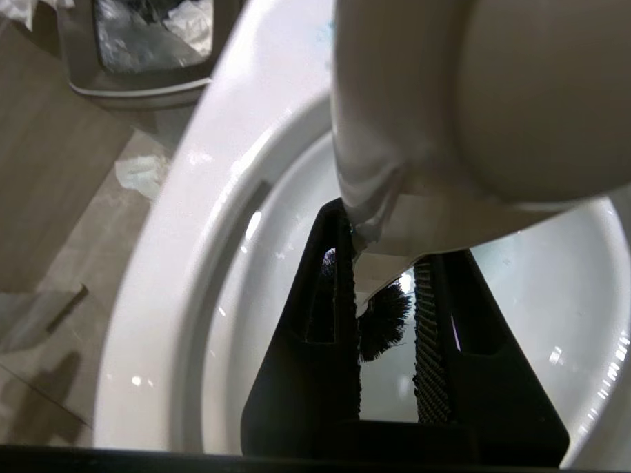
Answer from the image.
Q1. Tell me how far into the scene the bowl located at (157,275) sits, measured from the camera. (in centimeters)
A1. The camera is 27.6cm from the bowl located at (157,275).

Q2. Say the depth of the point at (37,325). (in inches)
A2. It's about 25.2in away.

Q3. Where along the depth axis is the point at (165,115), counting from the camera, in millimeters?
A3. I'd say 482mm.

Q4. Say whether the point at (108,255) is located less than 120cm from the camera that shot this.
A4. yes

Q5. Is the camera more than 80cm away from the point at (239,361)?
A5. no

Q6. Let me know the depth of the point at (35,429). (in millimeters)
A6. Maybe 702mm.

